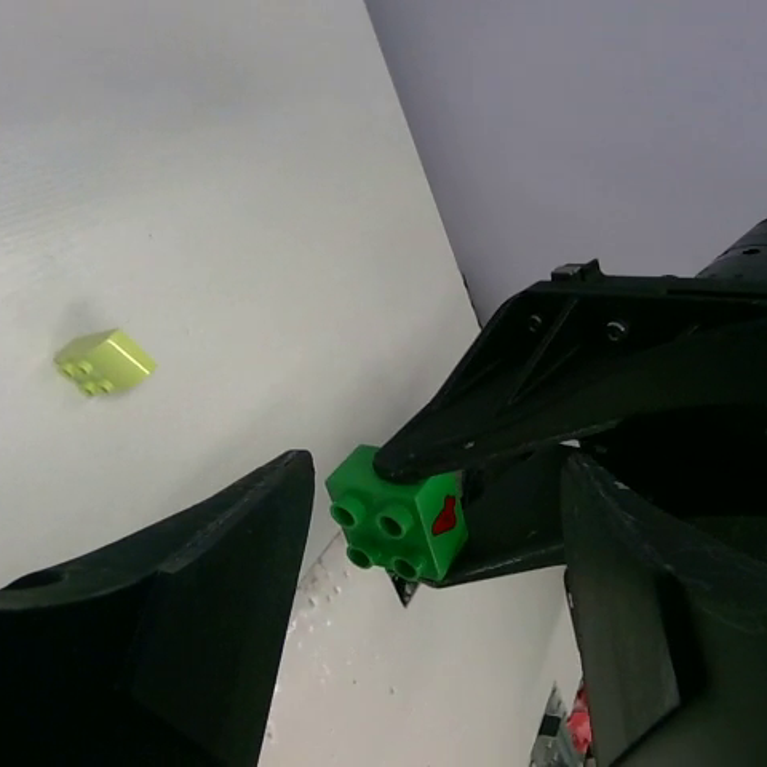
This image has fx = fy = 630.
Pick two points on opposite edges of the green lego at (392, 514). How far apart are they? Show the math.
True span ≈ 4.2 cm
Opposite edges: (330, 495), (467, 538)
Span in the image = √((467 - 330)² + (538 - 495)²) = 144 px
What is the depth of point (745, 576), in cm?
7.6
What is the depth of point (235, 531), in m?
0.098
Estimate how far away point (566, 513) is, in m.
0.138
